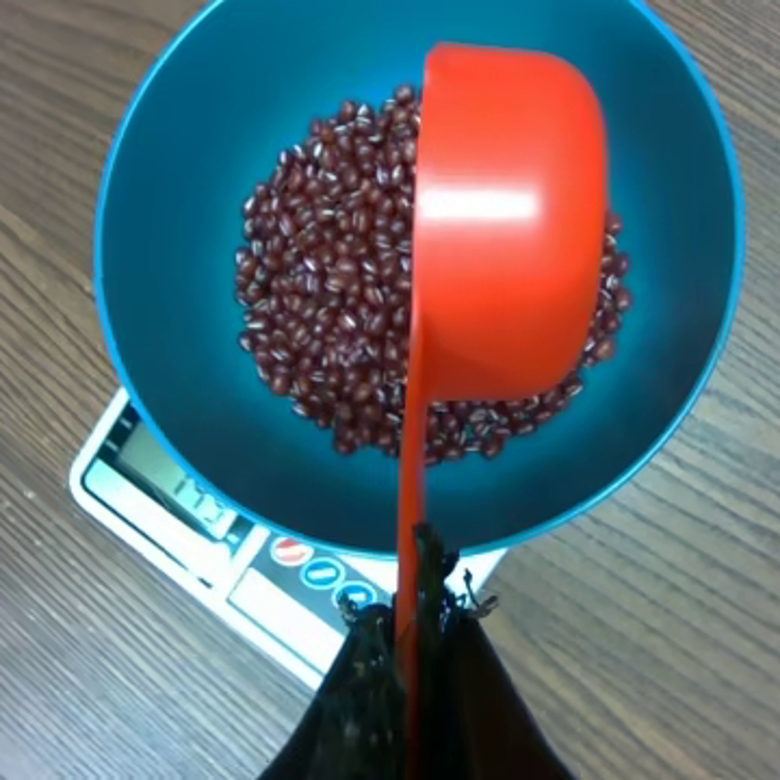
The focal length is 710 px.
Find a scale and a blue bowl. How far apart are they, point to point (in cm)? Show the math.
Scale: pixel (265, 581), depth ~ 25.8 cm
Blue bowl: pixel (265, 61), depth ~ 20.9 cm
Gap across the image ~ 16.9 cm
Depth gap = 25.8 - 20.9 = 4.9 cm
Distance = sqrt(gap across the image**2 + depth gap**2) = sqrt(16.9**2 + 4.9**2) = 17.6 cm
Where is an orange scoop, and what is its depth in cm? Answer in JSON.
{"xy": [512, 139], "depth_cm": 10.3}
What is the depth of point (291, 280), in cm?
22.9
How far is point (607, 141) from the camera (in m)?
0.22
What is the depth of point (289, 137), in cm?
23.5
